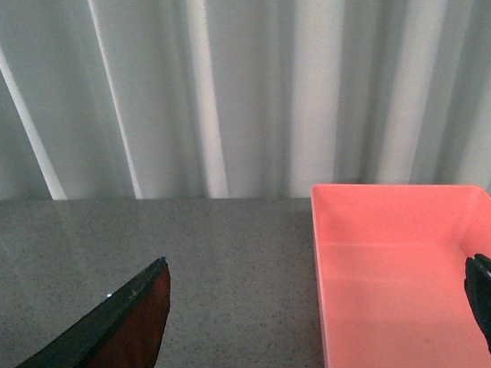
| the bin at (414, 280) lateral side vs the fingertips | Right. |
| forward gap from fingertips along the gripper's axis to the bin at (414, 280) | 11.0 in. |
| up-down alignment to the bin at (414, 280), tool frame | 11.2 in down. |
